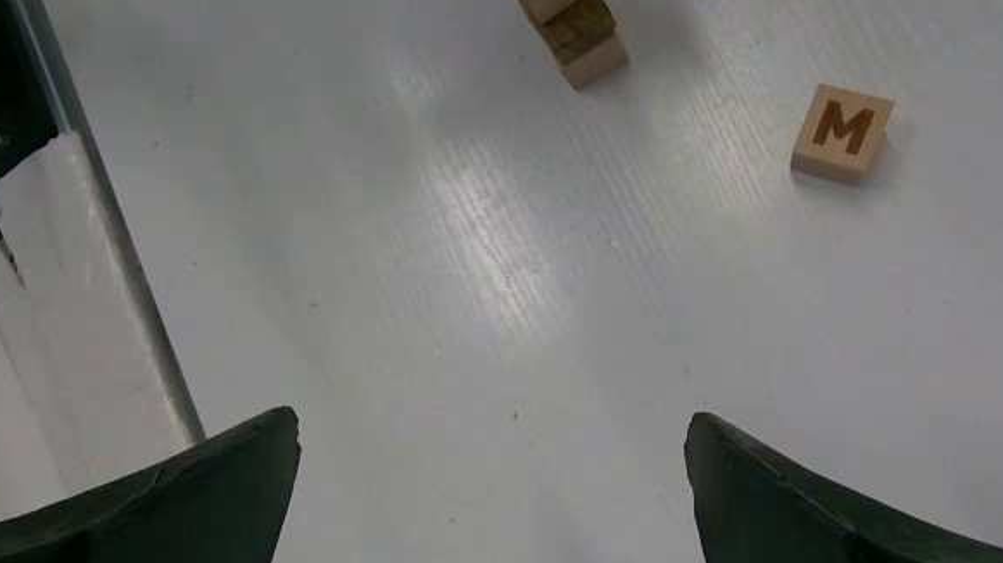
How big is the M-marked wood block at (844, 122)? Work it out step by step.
Real size ≈ 3.5 cm
Edge pixels: (828, 178), (854, 92)
Apparent size = √((854 − 828)² + (178 − 92)²) = 90 px
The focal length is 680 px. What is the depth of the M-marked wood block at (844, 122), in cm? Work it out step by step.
Depth = focal length × real size ÷ apparent size = 680 × 3.5 ÷ 90 = 26.4 cm
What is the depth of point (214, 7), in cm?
41.4
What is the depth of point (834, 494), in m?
0.10
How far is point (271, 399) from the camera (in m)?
0.40
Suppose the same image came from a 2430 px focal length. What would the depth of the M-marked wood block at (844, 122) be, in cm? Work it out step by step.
Depth = focal length × real size ÷ apparent size = 2430 × 3.5 ÷ 90 = 94.5 cm
